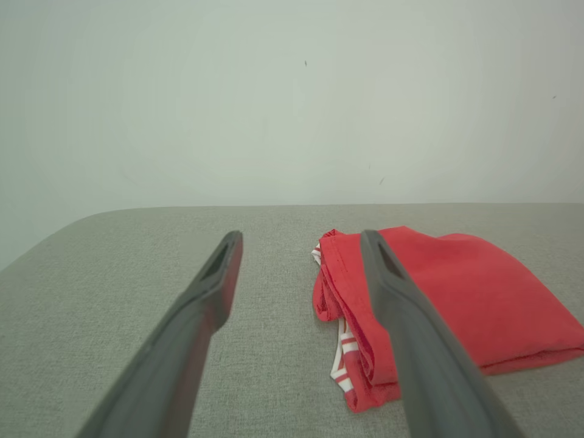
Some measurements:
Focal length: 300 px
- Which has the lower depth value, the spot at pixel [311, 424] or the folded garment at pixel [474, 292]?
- The nearer one is the spot at pixel [311, 424].
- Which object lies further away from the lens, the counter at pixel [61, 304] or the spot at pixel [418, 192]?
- The more distant is the spot at pixel [418, 192].
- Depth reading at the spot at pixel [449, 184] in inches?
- Its depth is about 27.6 inches.
